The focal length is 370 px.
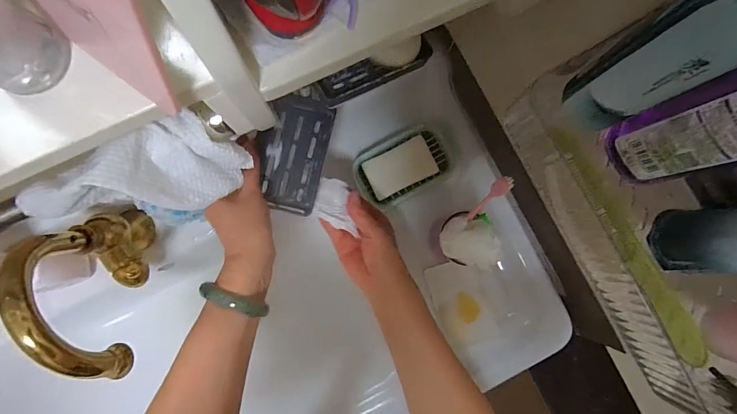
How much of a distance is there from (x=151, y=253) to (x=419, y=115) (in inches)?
17.30

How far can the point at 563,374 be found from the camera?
4.355 feet

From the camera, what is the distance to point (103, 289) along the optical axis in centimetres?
57.9

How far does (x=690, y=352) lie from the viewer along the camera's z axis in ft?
0.840

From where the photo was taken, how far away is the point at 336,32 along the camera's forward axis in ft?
0.673

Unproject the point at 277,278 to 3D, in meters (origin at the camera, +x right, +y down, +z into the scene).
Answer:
(-0.136, 0.106, 0.556)

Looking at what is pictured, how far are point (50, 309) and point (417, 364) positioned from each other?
1.690ft

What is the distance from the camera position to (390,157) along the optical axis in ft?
1.744

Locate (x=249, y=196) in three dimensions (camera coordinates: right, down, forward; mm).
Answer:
(-118, -10, 370)

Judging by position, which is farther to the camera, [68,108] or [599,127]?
[599,127]

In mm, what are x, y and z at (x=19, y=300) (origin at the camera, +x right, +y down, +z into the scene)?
(-298, 80, 320)

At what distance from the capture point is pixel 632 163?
0.838 ft

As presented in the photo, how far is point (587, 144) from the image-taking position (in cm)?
27.3

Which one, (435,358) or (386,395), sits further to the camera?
(386,395)

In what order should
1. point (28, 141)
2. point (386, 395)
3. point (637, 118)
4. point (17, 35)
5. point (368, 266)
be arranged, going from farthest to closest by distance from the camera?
point (386, 395)
point (368, 266)
point (637, 118)
point (28, 141)
point (17, 35)

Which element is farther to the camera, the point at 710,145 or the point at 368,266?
the point at 368,266

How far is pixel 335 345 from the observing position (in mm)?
546

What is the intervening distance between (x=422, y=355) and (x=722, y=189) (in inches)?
11.28

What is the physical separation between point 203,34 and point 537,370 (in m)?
1.591

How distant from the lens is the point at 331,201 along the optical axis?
444 mm

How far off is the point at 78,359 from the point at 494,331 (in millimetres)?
488

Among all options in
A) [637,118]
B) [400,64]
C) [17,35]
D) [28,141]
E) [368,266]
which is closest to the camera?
[17,35]

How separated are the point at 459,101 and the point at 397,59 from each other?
18.7 cm
